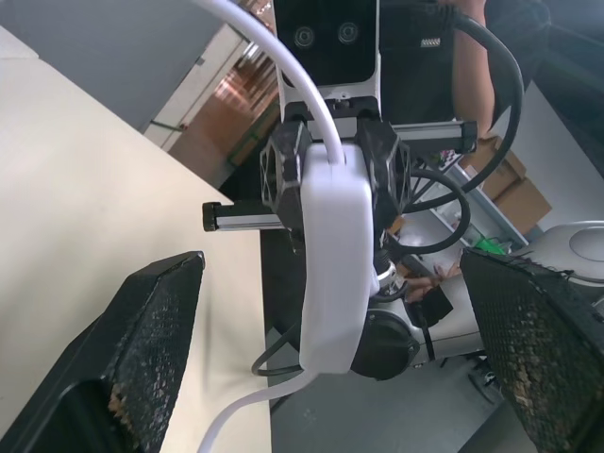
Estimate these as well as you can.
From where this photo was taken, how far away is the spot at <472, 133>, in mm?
around 150 millimeters
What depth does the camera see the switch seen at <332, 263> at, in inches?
around 3.3 inches
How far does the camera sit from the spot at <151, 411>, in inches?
around 2.6 inches
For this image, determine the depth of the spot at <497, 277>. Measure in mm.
around 84 millimeters
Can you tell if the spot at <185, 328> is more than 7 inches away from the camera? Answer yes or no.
no
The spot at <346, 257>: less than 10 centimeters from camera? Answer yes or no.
yes
